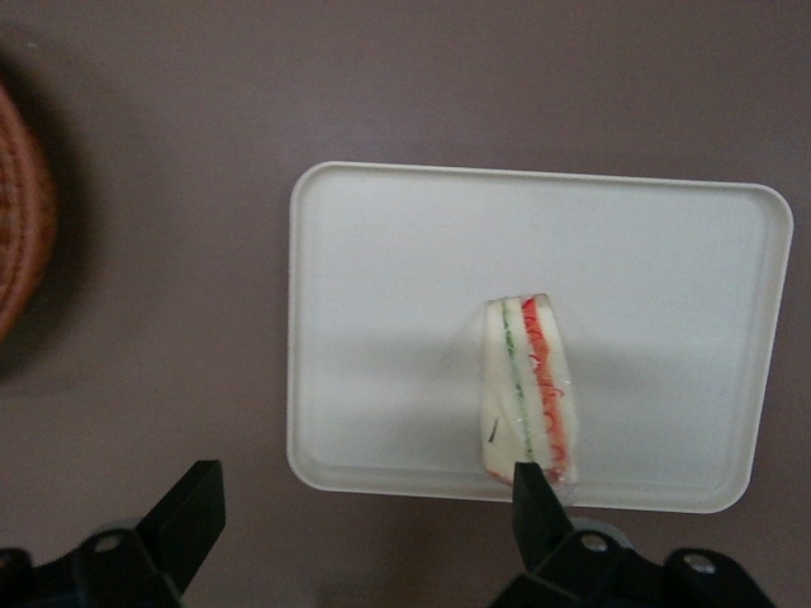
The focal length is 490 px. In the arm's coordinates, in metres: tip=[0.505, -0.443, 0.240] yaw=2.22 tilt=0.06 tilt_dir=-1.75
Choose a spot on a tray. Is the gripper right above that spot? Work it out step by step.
Tray: pixel (382, 317)
Where the gripper would land: (403, 338)
Gap right in the image ≈ -0.017 m
Gap up in the image ≈ 0.018 m
Image right, in the arm's axes = (cos(yaw), sin(yaw)) = (cos(2.22), sin(2.22)) = (-0.605, 0.797)
Image up, in the arm's axes = (-sin(yaw), cos(yaw)) = (-0.797, -0.605)
Move = gap right × image right + gap up × image up = -0.017 × (-0.605, 0.797) + 0.018 × (-0.797, -0.605) = (-0.004, -0.024) m
Target = tip + move = (0.505, -0.443) + (-0.004, -0.024) = (0.501, -0.467) m
Distance to move = √((-0.004)² + (-0.024)²) = 0.024 m
Lined up (within 0.02 m)? 0.024 ≥ 0.02, so no
